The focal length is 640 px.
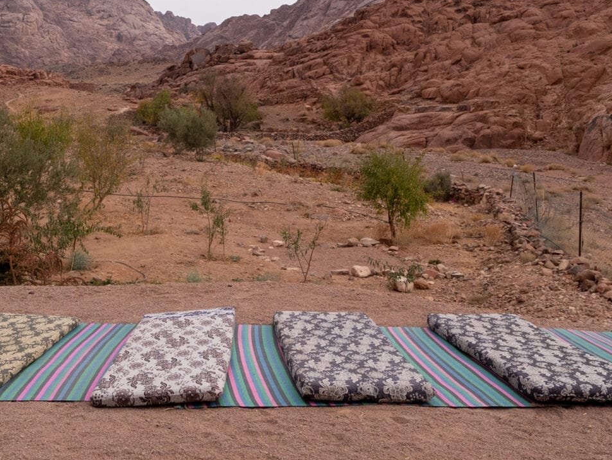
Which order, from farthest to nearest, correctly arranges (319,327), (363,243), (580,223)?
1. (363,243)
2. (580,223)
3. (319,327)

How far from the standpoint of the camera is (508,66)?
3999 cm

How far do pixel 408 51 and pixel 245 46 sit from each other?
21032 mm

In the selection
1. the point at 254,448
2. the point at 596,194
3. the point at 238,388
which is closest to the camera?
the point at 254,448

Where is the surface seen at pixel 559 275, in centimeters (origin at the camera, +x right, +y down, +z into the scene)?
(322, 55, 897)

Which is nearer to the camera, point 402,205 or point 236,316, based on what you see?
point 236,316

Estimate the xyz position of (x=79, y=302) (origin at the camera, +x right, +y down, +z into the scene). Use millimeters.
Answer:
(-2222, 718, 6057)

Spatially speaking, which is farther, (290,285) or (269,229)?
(269,229)

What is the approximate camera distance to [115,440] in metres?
3.39

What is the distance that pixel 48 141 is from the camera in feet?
40.7

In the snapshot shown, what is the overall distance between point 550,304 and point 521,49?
38868 mm

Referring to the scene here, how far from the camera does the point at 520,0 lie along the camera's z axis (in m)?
51.1

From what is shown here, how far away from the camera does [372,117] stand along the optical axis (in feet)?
133

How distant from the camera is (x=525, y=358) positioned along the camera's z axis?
4569mm

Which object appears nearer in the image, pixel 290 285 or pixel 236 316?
pixel 236 316

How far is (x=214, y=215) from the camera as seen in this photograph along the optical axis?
11.7 meters

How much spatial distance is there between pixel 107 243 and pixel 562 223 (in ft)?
27.0

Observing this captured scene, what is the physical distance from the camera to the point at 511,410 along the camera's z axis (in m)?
4.10

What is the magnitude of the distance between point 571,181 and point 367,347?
1690cm

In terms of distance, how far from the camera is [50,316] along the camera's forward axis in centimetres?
520

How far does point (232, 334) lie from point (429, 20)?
53414 mm

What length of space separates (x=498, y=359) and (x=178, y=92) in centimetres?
5222

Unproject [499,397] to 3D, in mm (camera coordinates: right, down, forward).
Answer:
(1136, 997, 4198)
